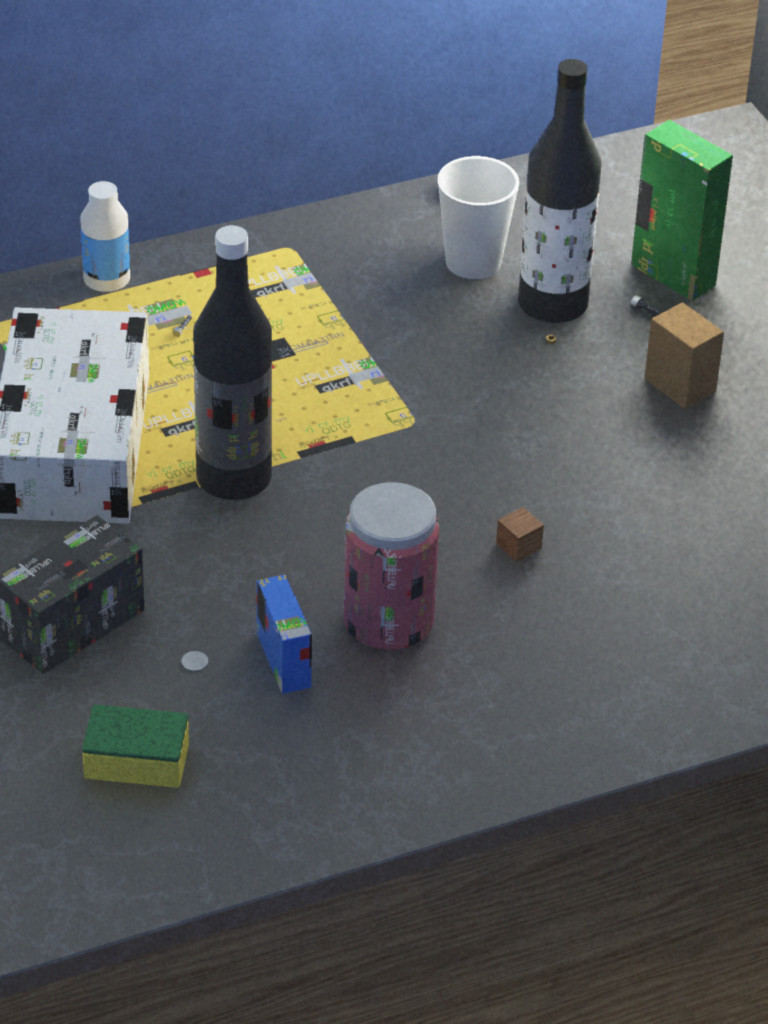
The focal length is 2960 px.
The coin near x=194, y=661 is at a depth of 278 cm.
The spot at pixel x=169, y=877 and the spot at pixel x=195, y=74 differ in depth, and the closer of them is the spot at pixel x=169, y=877.
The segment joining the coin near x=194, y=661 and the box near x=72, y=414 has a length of 30 cm.
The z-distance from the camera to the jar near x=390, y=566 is 272 cm.
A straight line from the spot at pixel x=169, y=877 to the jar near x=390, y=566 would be 36 cm long.
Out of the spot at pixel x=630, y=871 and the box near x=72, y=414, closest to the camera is the box near x=72, y=414.
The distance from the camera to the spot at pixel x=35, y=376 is 295 cm.
